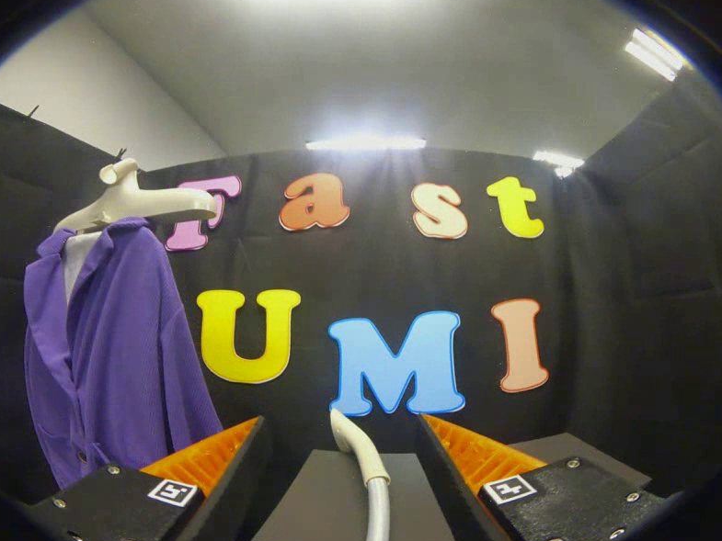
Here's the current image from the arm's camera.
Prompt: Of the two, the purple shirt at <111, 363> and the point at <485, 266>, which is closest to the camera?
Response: purple shirt at <111, 363>

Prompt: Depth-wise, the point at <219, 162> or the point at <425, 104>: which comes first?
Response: point at <219, 162>

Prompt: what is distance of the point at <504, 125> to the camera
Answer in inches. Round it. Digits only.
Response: 95

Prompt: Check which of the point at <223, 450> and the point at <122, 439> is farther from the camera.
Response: point at <122, 439>

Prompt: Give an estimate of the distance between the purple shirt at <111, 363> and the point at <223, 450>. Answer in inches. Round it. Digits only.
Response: 11

